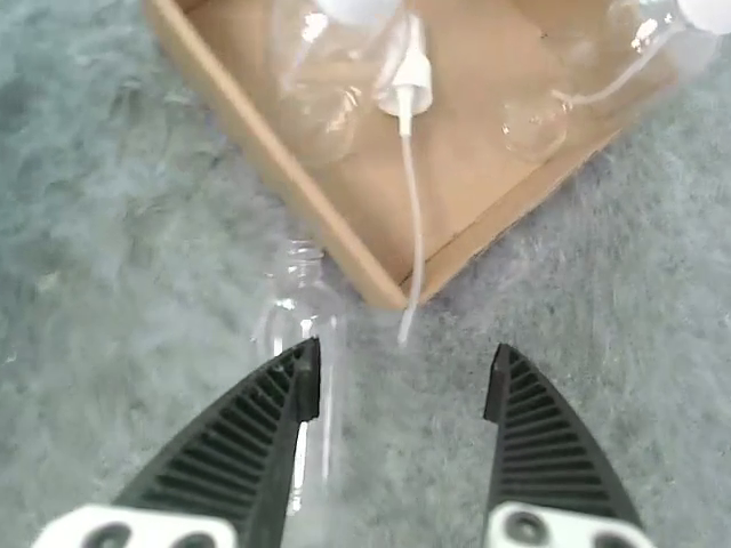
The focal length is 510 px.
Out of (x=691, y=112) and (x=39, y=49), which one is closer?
(x=39, y=49)

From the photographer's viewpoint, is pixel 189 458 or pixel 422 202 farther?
pixel 422 202

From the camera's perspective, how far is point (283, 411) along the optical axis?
10.8 centimetres

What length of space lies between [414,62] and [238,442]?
173mm

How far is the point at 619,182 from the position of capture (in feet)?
0.865

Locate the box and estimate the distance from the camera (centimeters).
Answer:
[265, 143], 17.6 centimeters

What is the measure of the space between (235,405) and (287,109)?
0.554ft

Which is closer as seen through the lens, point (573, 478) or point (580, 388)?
point (573, 478)

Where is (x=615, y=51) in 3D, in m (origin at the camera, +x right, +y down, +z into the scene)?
(0.098, -0.092, 0.212)

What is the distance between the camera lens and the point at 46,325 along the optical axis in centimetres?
20.9

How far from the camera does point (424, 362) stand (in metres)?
0.239

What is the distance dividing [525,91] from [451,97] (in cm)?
3.8

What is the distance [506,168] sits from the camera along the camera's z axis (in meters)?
0.250

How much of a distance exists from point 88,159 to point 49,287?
0.055 m

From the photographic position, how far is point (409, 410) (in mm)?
236

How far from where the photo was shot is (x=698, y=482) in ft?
0.849

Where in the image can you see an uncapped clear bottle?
(299, 316)

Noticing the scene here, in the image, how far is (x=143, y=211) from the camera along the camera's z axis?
8.65 inches

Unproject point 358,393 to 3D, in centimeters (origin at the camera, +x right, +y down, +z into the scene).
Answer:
(-0.8, 5.3, 23.2)
